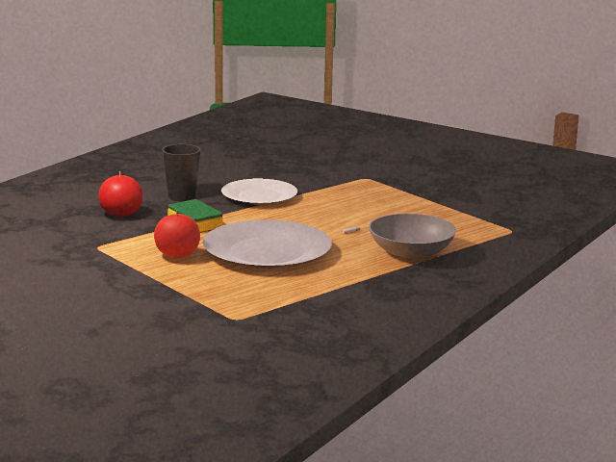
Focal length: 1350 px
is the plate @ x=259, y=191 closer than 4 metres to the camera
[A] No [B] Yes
[B] Yes
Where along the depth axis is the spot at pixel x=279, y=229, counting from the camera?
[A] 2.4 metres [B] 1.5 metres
[A] 2.4 metres
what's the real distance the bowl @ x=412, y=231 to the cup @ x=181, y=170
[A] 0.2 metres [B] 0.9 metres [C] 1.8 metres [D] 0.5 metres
[D] 0.5 metres
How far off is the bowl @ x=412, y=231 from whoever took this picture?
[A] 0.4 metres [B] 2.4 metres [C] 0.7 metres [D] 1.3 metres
[B] 2.4 metres
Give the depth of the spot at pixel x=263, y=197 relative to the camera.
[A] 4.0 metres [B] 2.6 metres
[B] 2.6 metres
